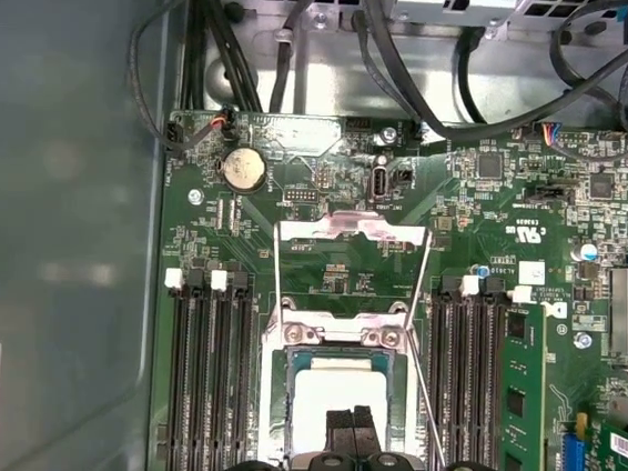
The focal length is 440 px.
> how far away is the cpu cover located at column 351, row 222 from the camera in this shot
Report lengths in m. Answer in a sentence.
Looking through the camera, the cpu cover located at column 351, row 222 is about 0.216 metres away.
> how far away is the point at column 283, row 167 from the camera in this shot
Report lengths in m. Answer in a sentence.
Looking through the camera, the point at column 283, row 167 is about 0.220 metres away.
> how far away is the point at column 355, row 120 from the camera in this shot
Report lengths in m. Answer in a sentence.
Looking through the camera, the point at column 355, row 120 is about 0.220 metres away.
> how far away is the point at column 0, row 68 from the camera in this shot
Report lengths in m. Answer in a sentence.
Looking through the camera, the point at column 0, row 68 is about 0.110 metres away.
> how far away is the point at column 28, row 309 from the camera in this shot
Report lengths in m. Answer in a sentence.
Looking through the camera, the point at column 28, row 309 is about 0.123 metres away.
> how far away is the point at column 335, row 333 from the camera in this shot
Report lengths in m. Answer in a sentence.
Looking through the camera, the point at column 335, row 333 is about 0.207 metres away.
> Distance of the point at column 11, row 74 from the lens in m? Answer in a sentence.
From where the picture was taken, the point at column 11, row 74 is about 0.114 metres away.
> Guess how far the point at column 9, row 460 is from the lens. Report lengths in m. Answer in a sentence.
From where the picture was taken, the point at column 9, row 460 is about 0.116 metres away.
